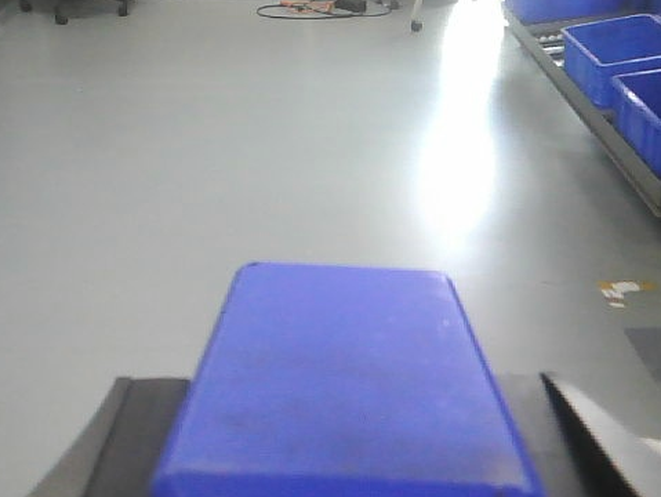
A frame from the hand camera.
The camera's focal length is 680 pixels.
<question>Would you say the spot at pixel 108,138 is behind the spot at pixel 512,311, depth-wise, from the camera's view?</question>
<answer>yes</answer>
<question>Would you say the spot at pixel 180,309 is behind the spot at pixel 391,7, depth-wise, from the camera's view?</question>
<answer>no</answer>
<question>Would you say the spot at pixel 13,405 is behind the spot at pixel 429,405, depth-wise, from the camera's view?</question>
<answer>yes</answer>
<question>What's the distance from my viewpoint to the spot at pixel 217,166? Tell me briefly.</question>
<answer>About 2.34 meters from the camera.</answer>
